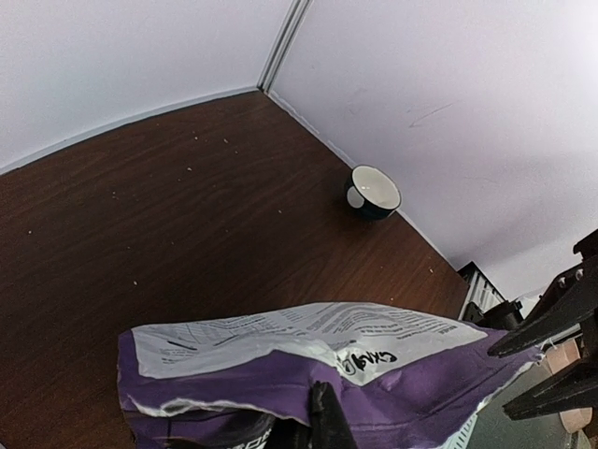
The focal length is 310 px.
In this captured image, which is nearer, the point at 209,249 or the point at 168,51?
the point at 209,249

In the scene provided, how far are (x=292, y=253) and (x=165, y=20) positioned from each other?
466mm

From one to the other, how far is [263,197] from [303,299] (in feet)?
0.629

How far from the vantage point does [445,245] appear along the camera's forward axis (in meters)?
0.714

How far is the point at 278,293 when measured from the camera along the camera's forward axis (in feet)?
1.451

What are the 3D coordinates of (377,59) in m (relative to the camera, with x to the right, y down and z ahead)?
(0.154, -0.379, 0.600)

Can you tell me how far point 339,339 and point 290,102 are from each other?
2.438ft

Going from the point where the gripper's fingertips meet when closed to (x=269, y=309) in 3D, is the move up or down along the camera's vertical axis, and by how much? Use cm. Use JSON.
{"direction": "down", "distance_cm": 5.0}

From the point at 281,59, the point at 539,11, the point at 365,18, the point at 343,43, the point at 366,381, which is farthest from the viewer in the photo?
the point at 281,59

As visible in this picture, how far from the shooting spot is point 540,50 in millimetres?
396

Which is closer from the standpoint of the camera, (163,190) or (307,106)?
(163,190)

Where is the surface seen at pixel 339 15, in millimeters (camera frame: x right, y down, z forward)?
(74, -494, 591)

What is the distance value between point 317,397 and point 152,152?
20.59 inches

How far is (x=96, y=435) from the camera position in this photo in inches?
9.33

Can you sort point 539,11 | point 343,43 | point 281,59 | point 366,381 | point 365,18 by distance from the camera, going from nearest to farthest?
point 366,381
point 539,11
point 365,18
point 343,43
point 281,59

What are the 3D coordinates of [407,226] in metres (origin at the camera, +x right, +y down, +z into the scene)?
(0.221, -0.016, 0.665)

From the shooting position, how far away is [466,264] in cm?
70.3

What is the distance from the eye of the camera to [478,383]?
0.133 meters

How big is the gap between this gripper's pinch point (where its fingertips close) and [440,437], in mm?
68

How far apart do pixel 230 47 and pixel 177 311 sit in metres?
0.556

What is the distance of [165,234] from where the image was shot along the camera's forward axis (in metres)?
0.416

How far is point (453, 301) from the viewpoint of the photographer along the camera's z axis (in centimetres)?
59.0

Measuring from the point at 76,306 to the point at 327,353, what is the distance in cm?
33.7

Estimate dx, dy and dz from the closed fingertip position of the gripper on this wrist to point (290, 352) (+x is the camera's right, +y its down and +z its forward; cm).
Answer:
(-0.8, -0.7, 2.2)

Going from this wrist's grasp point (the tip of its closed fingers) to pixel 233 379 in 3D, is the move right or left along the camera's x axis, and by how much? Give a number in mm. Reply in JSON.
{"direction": "left", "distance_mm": 25}

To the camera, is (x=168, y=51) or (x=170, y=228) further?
(x=168, y=51)

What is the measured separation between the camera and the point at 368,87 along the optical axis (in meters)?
0.647
